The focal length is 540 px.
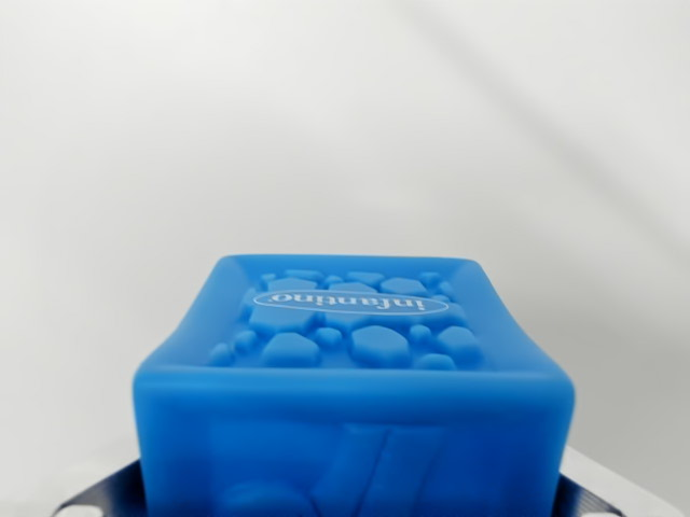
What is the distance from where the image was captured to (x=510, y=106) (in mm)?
223

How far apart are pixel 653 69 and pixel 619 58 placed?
1.5 centimetres

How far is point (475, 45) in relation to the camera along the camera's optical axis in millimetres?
217

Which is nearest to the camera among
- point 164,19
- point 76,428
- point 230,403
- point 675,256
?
point 230,403

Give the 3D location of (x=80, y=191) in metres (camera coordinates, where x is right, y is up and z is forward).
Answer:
(-0.116, 0.029, 0.232)

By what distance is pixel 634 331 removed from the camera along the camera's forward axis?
0.826ft

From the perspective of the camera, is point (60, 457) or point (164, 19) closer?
point (164, 19)

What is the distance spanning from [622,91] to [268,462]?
8.40 inches

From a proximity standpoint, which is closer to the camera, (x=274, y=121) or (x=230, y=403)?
(x=230, y=403)

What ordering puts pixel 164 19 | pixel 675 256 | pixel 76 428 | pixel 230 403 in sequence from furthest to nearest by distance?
pixel 76 428 → pixel 675 256 → pixel 164 19 → pixel 230 403

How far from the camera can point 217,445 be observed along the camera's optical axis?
0.07m

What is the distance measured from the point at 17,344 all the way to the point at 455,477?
0.24 m

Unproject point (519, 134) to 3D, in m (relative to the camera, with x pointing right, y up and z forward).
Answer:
(0.068, 0.052, 0.226)

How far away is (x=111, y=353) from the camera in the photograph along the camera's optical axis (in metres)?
0.25

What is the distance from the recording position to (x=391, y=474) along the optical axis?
2.90 inches

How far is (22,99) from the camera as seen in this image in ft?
0.73

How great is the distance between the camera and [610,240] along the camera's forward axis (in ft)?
0.79

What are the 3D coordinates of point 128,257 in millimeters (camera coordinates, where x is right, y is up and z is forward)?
(-99, 1, 241)

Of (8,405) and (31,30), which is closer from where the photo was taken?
(31,30)

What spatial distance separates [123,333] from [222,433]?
200 millimetres

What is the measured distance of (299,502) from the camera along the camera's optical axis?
7.5 cm

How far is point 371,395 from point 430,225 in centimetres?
17.3

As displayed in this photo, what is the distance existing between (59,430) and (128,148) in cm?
14.3
